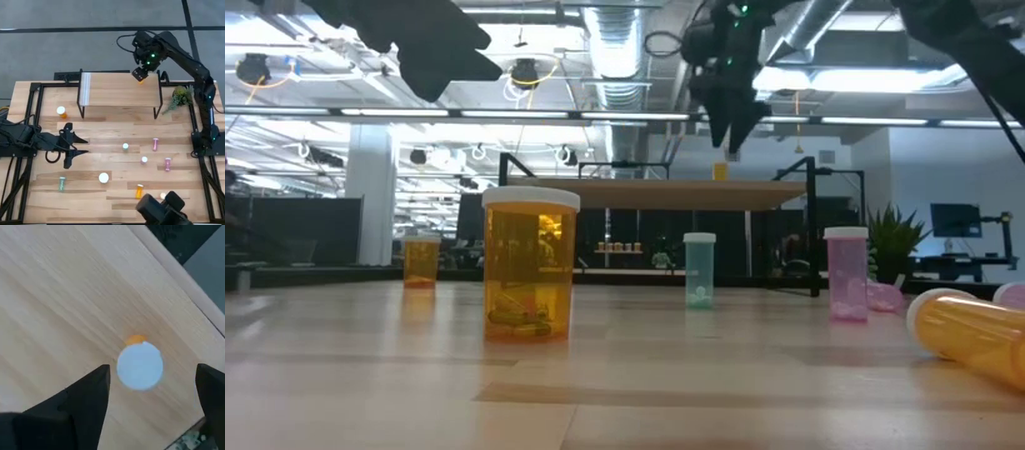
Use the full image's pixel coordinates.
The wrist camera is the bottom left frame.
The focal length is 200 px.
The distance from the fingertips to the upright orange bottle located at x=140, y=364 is 0.4 inches.
